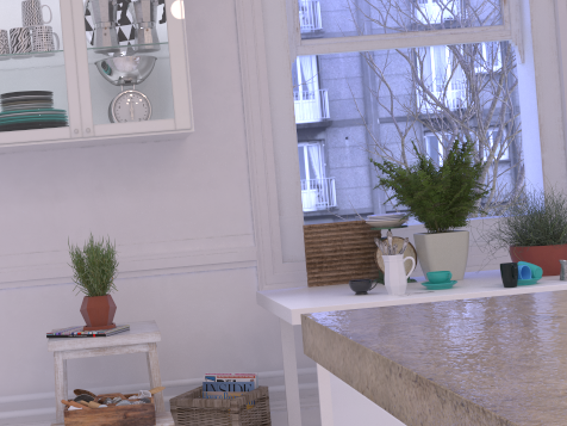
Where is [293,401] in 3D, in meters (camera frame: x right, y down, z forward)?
(0.04, 0.71, 4.02)

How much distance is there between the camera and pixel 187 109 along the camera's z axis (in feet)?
12.7

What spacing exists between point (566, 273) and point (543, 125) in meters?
1.16

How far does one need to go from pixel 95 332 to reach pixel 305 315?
2581mm

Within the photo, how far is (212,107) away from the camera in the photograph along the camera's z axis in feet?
14.1

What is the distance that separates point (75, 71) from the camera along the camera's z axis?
380cm

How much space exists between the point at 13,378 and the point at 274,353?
1.06 meters

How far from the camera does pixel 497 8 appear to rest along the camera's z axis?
15.3 ft

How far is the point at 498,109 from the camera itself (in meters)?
8.01

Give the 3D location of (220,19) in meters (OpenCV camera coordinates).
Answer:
(-0.26, -0.78, 4.29)

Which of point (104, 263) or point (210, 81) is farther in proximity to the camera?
point (210, 81)

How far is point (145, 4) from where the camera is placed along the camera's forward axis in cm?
385

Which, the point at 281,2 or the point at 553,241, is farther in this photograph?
the point at 281,2

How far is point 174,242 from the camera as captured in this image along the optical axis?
4256mm

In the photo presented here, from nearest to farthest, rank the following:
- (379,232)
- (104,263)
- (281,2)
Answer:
(104,263)
(379,232)
(281,2)

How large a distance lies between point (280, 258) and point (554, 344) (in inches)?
137

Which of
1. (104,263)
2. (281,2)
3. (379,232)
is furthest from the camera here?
(281,2)

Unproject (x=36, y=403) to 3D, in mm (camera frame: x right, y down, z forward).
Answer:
(-992, 768, 4167)

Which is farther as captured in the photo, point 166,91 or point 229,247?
point 229,247

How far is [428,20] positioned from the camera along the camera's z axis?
4596mm

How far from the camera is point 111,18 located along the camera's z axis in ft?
12.5

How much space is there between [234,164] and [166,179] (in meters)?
0.28

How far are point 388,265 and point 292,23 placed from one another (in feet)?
4.59
